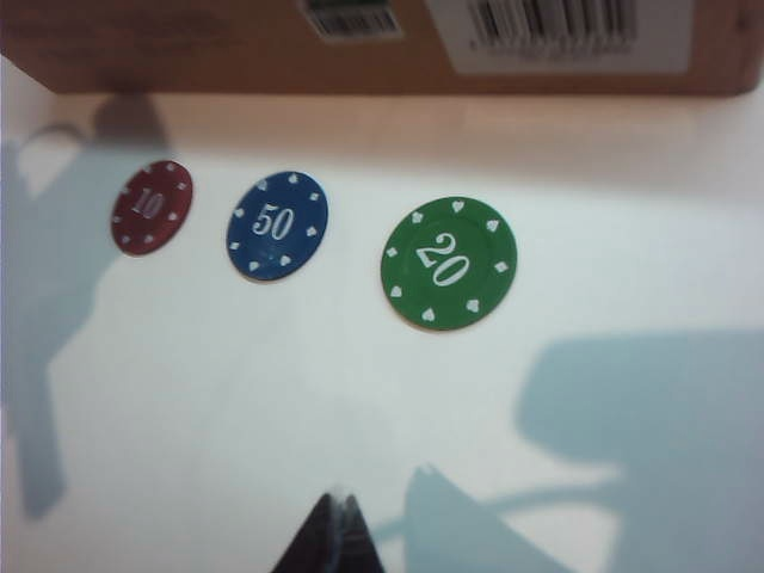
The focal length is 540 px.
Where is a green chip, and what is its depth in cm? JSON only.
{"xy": [449, 257], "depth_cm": 14.6}
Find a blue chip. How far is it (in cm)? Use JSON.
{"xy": [277, 226], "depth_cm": 17.5}
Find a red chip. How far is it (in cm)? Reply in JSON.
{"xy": [152, 205], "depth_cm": 20.5}
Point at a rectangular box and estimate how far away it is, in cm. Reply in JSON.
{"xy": [234, 47], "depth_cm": 17.8}
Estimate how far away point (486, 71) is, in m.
0.150
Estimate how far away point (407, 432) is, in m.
0.136
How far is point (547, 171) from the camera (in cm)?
14.4
